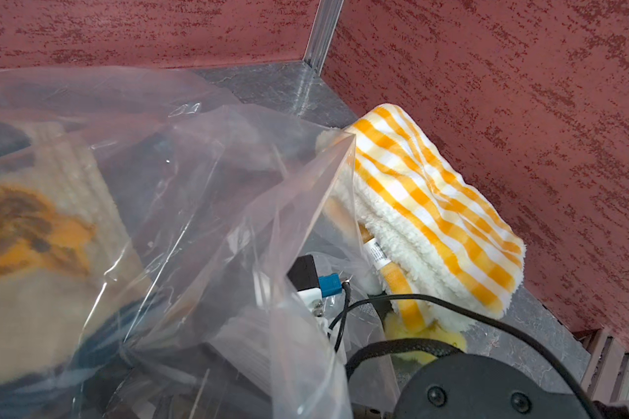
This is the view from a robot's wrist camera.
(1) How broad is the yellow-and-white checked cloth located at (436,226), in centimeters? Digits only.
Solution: 21.6
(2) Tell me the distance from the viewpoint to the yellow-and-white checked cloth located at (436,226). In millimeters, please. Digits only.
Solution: 346
